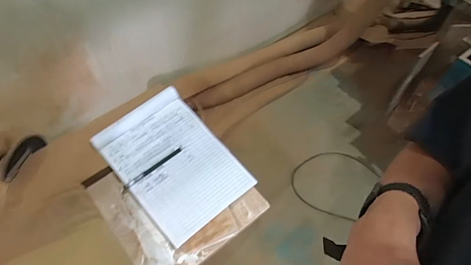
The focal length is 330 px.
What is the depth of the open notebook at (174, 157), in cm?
70.0
